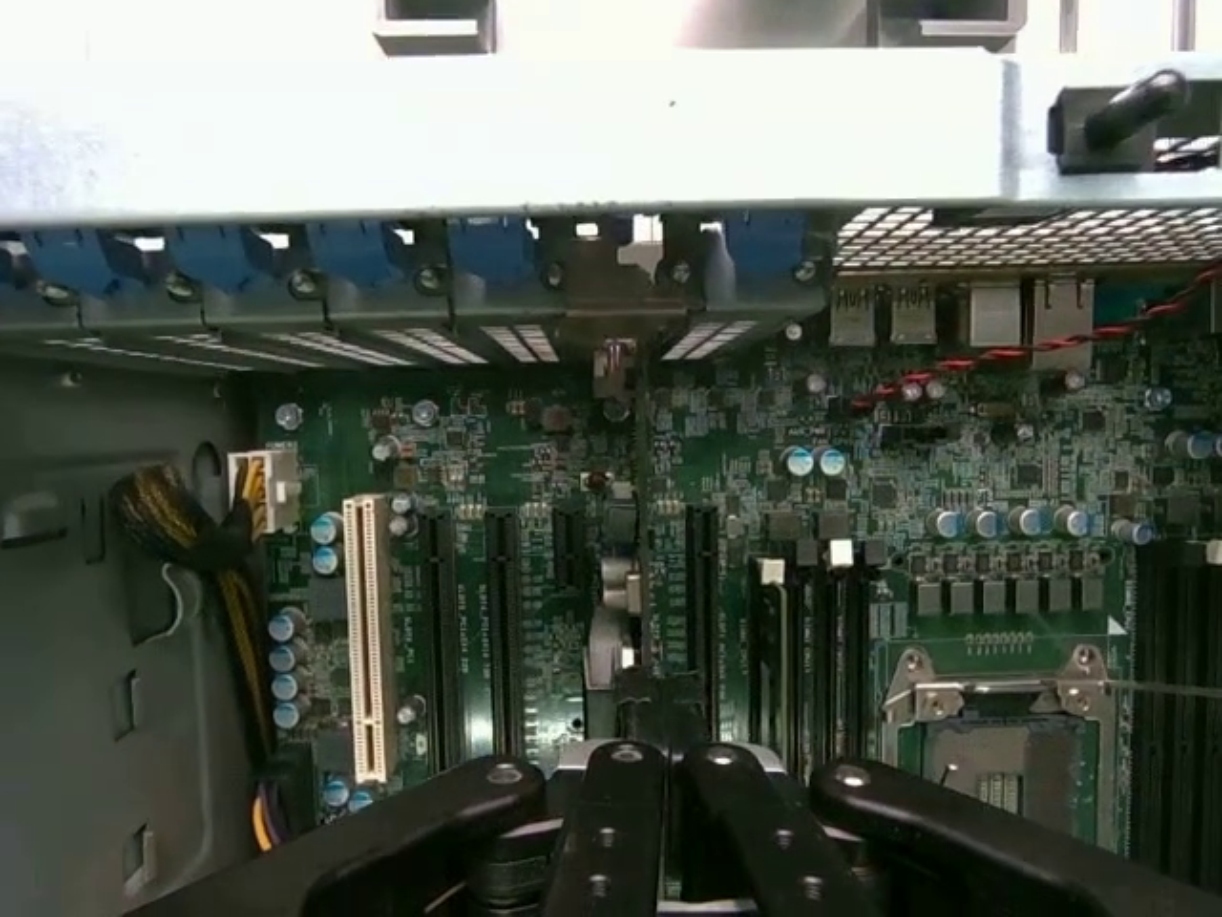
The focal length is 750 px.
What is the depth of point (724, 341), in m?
0.172
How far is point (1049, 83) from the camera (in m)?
0.082
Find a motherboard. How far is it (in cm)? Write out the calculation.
Position in the image: (888, 574)
Edges: (266, 548), (1136, 577)
Size in the image = √((1136 - 266)² + (577 - 548)²) = 870 px
Actual size ≈ 27.6 cm
Depth = focal length × actual size / size in the image = 750 × 27.6 / 870 = 23.8 cm
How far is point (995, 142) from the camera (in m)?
0.082
